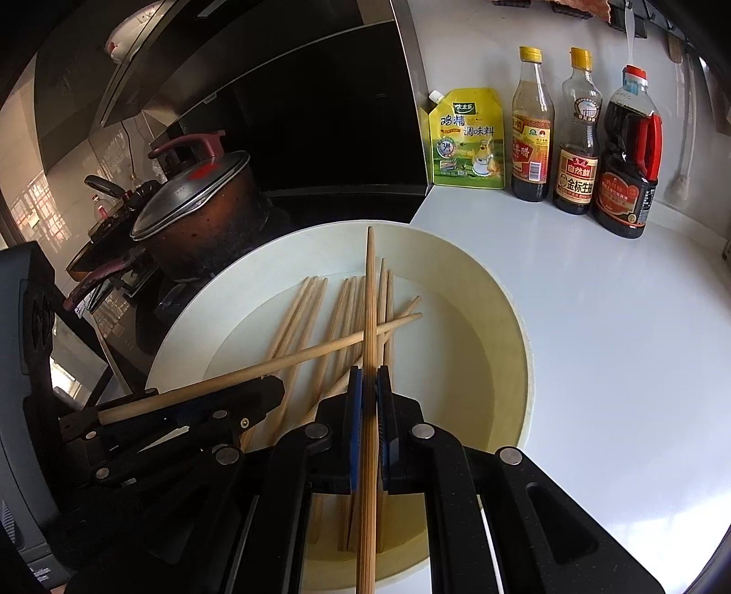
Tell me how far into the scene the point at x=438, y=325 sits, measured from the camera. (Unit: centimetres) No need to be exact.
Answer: Close to 23 centimetres.
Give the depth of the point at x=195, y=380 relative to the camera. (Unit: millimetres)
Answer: Depth: 234 millimetres.
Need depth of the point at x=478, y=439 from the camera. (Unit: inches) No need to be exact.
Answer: Maybe 6 inches.
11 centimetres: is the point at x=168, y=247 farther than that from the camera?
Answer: yep
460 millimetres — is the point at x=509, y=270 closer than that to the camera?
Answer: yep
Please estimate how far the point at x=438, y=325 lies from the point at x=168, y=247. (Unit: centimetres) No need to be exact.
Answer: About 30 centimetres apart.
